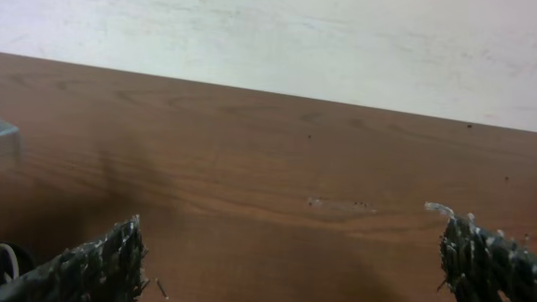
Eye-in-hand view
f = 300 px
(1) Robot self-check: advance 7 cm in gripper direction; still short of the white plug located at (5, 137)? Return a boolean.
Solution: true
(2) Is the white plug located at (5, 137) right of the gripper or left of it?
Solution: left
